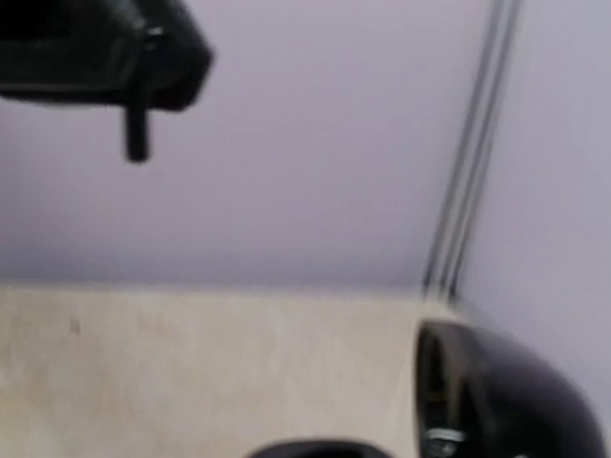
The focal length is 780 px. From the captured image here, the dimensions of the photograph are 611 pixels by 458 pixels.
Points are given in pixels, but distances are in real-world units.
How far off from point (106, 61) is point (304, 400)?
21.94 inches

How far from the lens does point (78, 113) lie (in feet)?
2.568

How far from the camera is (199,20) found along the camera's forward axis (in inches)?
31.45

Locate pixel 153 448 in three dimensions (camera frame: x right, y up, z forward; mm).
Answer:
(-113, -163, 562)

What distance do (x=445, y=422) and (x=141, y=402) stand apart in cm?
56.1

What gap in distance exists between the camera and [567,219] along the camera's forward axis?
86.0 centimetres

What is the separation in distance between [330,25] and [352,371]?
387 millimetres

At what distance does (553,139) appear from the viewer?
2.909ft

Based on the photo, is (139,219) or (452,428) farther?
(139,219)

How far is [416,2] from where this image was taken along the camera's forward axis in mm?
900

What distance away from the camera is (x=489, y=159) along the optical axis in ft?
3.250

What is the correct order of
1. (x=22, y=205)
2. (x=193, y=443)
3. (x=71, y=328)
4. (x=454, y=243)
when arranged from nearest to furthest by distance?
(x=193, y=443) < (x=71, y=328) < (x=22, y=205) < (x=454, y=243)

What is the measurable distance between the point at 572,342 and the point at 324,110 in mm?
388

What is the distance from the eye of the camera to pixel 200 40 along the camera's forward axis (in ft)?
0.579

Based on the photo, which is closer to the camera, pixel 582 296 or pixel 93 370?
pixel 93 370

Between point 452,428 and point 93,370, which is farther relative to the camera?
point 93,370

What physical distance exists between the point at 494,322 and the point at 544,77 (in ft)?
1.025

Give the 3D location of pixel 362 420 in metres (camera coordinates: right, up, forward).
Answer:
(0.050, -0.167, 0.668)

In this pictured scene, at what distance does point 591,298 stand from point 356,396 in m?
0.298

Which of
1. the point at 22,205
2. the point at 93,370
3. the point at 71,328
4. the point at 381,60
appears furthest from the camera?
the point at 381,60

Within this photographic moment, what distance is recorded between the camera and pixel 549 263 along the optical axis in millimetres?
883

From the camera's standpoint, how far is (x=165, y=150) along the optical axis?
32.92 inches

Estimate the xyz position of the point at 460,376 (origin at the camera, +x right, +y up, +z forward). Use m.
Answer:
(0.018, -0.017, 0.091)
